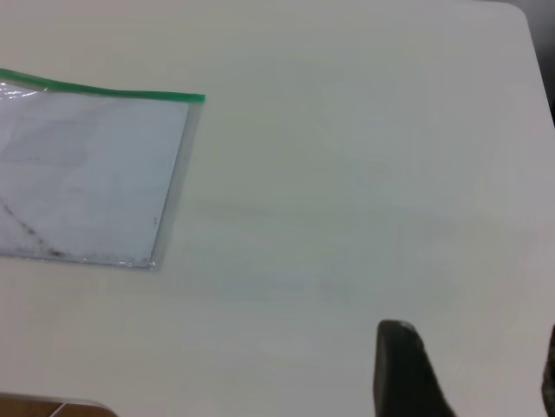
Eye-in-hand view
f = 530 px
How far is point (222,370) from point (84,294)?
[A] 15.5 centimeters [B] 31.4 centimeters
A
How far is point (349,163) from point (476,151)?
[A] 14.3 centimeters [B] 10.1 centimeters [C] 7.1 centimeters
A
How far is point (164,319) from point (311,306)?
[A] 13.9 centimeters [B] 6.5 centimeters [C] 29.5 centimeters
A
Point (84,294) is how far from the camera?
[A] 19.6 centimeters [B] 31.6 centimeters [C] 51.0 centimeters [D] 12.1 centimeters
C
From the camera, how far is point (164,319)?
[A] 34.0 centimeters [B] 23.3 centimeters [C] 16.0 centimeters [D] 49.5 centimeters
D
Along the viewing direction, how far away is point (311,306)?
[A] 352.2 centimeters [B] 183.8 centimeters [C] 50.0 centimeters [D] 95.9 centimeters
C
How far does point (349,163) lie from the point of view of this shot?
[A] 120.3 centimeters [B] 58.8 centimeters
B
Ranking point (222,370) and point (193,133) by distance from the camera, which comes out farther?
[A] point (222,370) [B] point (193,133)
B
